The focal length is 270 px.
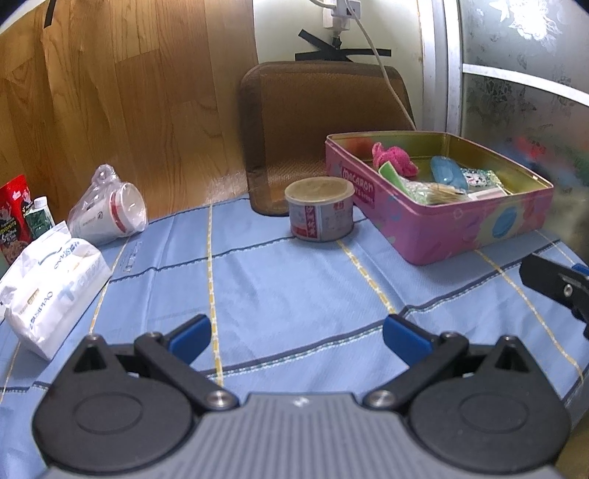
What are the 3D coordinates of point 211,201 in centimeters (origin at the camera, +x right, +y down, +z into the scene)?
(-16.0, -9.1, 47.1)

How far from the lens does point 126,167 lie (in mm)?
422

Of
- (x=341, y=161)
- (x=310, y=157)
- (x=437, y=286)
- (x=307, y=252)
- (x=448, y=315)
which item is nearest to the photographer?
(x=448, y=315)

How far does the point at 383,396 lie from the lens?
0.060 meters

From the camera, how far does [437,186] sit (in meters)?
0.307

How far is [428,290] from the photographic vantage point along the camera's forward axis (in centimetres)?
23.7

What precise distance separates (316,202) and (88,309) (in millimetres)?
299

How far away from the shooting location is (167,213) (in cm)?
44.5

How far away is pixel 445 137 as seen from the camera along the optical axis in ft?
1.640

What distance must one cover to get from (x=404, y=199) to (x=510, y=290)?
15.0cm

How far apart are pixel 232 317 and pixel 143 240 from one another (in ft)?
0.802

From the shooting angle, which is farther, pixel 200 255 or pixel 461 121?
pixel 461 121

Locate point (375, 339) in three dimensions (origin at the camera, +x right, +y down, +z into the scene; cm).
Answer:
(6.0, 7.0, 20.4)

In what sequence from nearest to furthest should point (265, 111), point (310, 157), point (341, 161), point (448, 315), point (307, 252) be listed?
point (448, 315) → point (307, 252) → point (341, 161) → point (265, 111) → point (310, 157)

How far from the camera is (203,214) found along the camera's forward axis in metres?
0.421

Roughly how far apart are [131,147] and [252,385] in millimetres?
460

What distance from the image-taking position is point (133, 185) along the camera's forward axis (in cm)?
39.9

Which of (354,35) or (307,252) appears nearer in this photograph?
(307,252)

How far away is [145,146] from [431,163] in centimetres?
52.6

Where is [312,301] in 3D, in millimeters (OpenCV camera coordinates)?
(11, 45, 242)

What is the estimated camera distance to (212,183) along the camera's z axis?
0.484 m

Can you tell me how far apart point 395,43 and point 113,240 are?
0.704 m
